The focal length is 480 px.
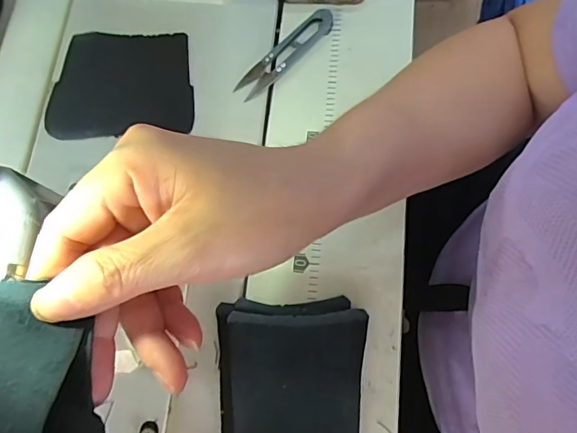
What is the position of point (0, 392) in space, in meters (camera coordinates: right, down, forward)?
(-0.096, 0.058, 0.166)

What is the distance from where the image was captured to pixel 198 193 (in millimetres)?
174

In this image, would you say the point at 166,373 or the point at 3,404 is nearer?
the point at 3,404

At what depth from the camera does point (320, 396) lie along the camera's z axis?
329mm

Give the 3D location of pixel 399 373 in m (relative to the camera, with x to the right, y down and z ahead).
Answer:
(0.076, 0.106, 0.330)

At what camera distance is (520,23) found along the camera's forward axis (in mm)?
305

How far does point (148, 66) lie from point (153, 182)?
0.250m

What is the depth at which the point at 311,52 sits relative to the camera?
0.386 meters

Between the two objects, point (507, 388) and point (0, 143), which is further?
point (0, 143)

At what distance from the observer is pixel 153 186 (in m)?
0.174

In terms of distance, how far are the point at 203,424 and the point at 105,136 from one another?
227 mm

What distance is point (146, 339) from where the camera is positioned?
193 mm

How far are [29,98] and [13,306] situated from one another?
0.885ft

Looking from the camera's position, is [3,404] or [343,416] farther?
[343,416]

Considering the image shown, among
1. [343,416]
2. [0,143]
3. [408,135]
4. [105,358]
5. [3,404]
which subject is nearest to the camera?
[3,404]

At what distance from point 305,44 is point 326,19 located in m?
0.029

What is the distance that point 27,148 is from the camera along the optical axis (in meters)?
0.376

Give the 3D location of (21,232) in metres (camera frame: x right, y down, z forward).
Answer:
(-0.102, 0.006, 0.186)

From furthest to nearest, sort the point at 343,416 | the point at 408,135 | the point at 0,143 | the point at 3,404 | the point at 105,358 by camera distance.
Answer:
the point at 0,143 → the point at 343,416 → the point at 408,135 → the point at 105,358 → the point at 3,404

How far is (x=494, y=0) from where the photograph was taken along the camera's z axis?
0.818m

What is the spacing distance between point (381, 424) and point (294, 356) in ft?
0.234

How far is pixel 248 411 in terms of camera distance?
32.7cm

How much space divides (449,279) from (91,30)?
370 mm
